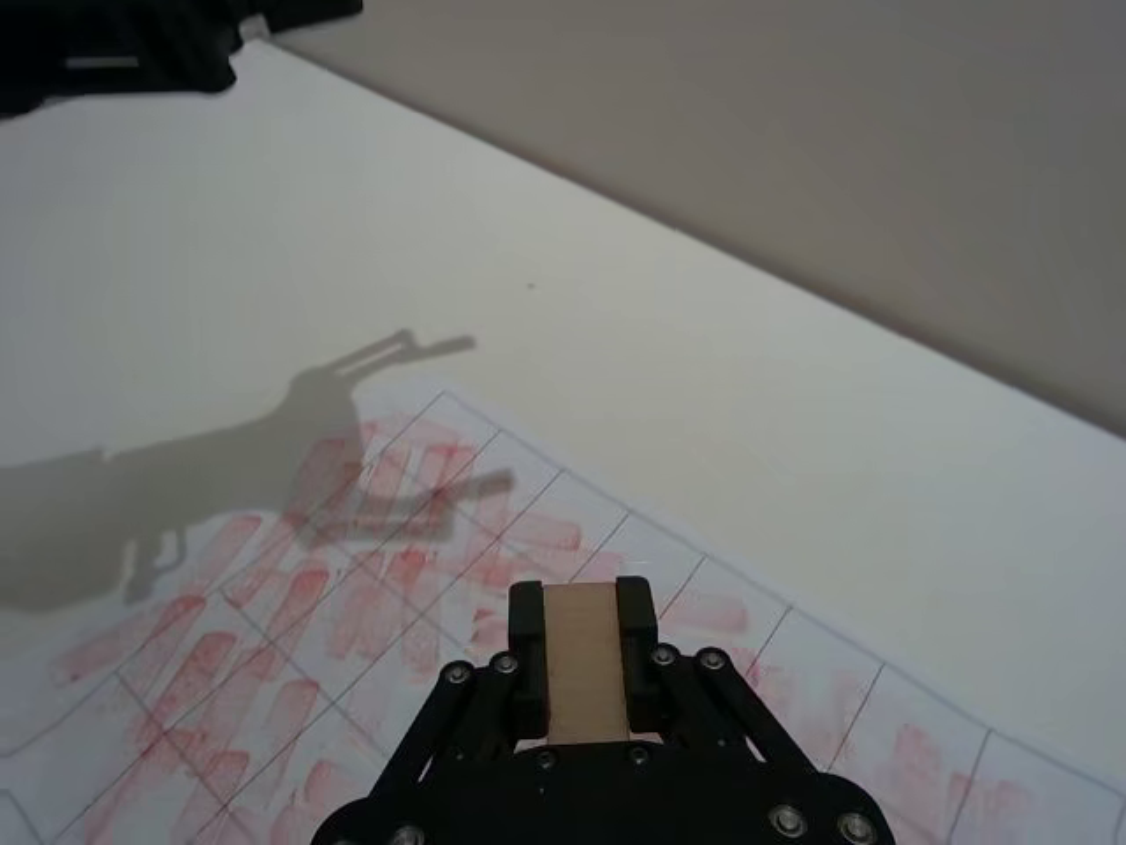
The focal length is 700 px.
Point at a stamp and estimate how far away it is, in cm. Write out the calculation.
Position in the image: (581, 661)
Endpoints: (546, 664), (621, 661)
Size in the image = √((621 − 546)² + (664 − 661)²) = 75 px
Physical size ≈ 1.6 cm
Depth = focal length × physical size ÷ size in the image = 700 × 1.6 ÷ 75 = 14.9 cm
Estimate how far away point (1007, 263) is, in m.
0.260
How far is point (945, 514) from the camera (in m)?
0.247
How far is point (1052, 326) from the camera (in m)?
0.261
